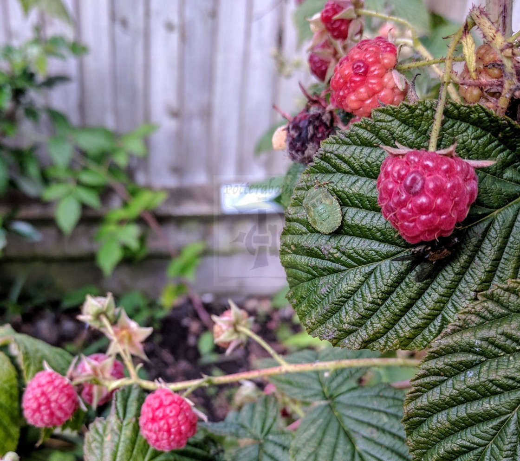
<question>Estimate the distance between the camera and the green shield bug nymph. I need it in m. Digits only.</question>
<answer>0.135</answer>
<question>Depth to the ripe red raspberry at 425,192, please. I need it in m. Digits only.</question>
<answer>0.122</answer>
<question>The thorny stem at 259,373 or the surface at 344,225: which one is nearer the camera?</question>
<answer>surface at 344,225</answer>
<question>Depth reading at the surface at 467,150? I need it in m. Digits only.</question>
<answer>0.132</answer>
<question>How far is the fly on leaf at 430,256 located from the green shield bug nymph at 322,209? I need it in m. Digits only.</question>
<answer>0.022</answer>
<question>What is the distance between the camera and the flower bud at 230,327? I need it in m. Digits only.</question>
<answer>0.203</answer>
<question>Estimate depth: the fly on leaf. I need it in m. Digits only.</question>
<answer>0.132</answer>
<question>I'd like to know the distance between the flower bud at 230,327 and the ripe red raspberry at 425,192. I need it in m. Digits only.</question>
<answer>0.096</answer>
